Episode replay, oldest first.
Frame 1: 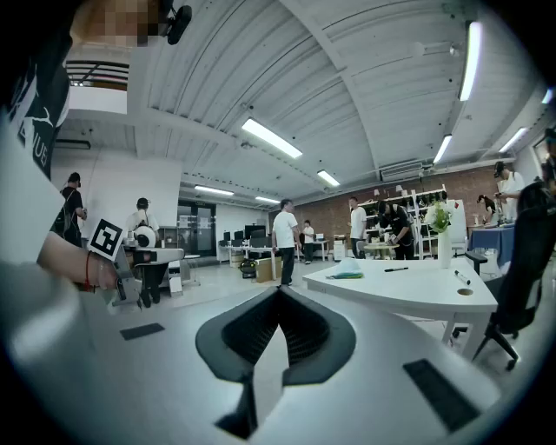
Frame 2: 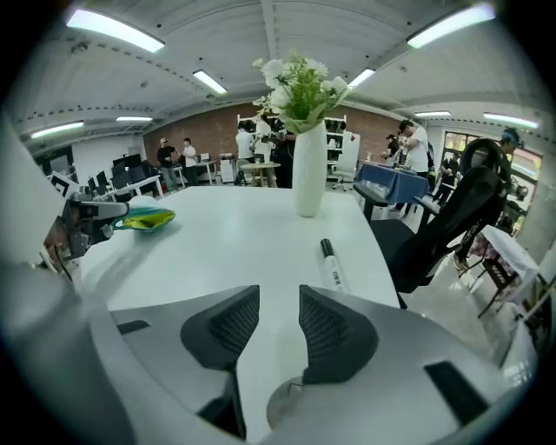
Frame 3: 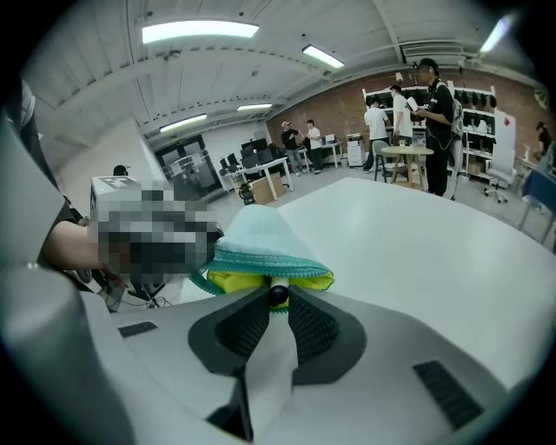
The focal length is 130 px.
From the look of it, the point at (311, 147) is 3.54 m from the camera.
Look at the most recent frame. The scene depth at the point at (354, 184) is 0.40 m.
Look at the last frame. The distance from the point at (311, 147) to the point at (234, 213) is 2.89 m.
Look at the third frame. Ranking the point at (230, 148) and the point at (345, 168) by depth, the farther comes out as the point at (230, 148).
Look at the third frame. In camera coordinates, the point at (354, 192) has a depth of 0.35 m.
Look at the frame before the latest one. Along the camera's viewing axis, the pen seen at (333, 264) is 0.17 m out.
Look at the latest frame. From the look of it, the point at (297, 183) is 3.38 m from the camera.
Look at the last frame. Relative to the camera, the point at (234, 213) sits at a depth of 2.86 m.
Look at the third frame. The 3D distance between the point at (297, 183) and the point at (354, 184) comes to 3.11 m.
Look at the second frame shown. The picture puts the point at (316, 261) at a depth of 0.19 m.
